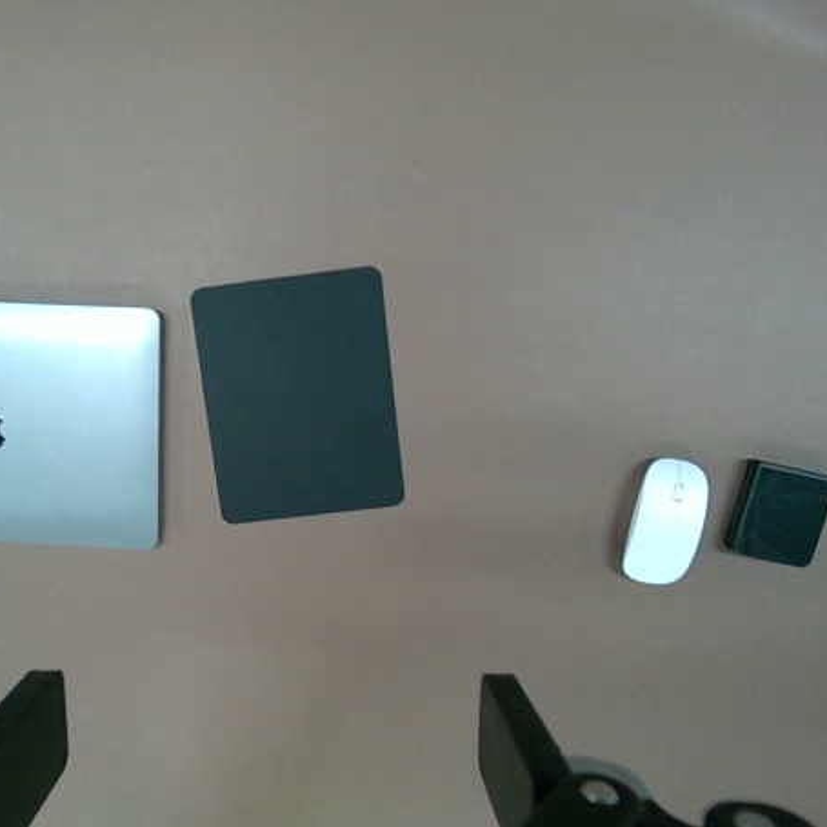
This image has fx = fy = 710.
### Jaw opening for the mouse?
Roughly 5.9 centimeters.

### Let me know the length of the mouse.
Roughly 10.9 centimeters.

